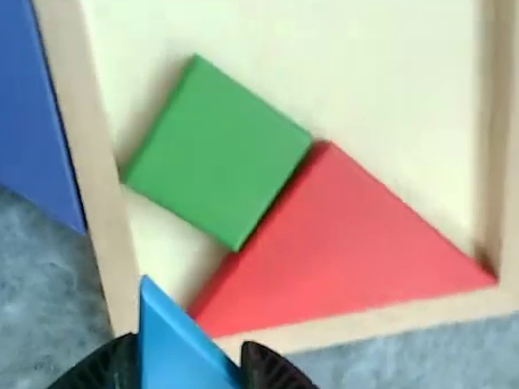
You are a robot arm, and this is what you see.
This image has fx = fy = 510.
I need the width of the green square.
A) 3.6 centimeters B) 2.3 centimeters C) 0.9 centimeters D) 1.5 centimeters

A) 3.6 centimeters

